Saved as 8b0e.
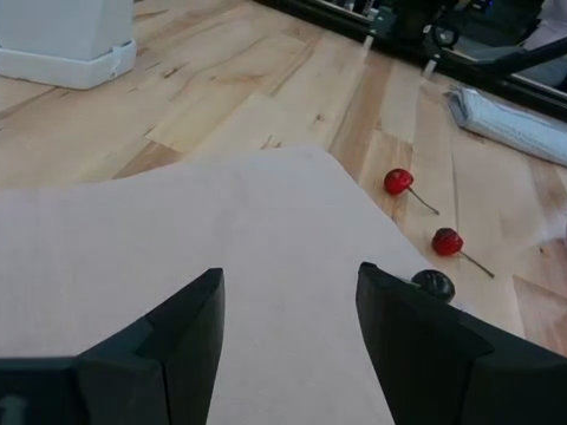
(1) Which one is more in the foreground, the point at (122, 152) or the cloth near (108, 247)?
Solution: cloth near (108, 247)
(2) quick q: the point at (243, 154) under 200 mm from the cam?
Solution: No
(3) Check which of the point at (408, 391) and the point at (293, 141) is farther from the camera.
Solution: point at (293, 141)
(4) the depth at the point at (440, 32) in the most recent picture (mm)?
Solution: 623
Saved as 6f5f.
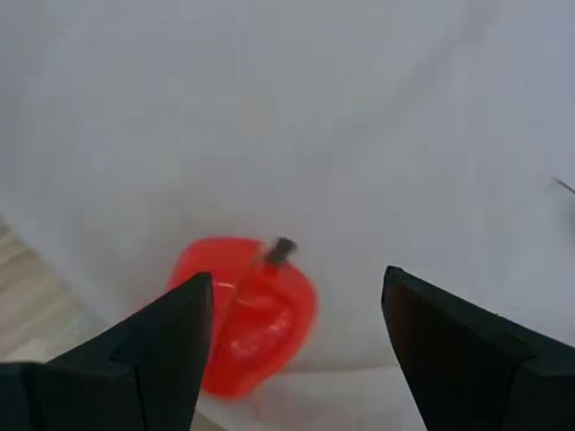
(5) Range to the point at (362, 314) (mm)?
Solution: 197
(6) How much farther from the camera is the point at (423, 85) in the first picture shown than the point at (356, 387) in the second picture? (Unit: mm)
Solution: 388
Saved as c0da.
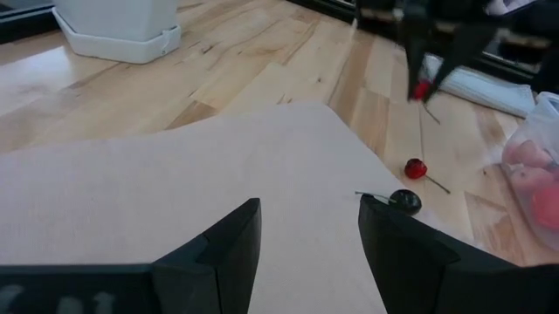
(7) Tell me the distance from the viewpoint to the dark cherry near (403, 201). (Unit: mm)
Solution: 237
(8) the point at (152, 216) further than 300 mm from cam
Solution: No
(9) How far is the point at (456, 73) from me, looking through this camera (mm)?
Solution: 496
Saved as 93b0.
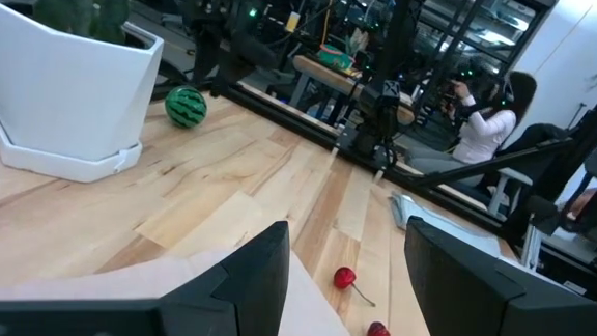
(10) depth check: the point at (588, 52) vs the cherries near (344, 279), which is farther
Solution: point at (588, 52)
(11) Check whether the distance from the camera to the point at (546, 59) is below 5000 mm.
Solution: Yes
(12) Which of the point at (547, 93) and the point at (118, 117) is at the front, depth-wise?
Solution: point at (118, 117)
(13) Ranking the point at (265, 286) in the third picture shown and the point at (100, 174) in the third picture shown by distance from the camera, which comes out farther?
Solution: point at (100, 174) in the third picture shown
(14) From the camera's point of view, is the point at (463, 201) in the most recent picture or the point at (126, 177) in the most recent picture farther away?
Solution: point at (463, 201) in the most recent picture
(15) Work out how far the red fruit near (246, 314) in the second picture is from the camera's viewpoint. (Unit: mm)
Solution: 142
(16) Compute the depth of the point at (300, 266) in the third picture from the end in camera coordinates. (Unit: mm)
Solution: 193
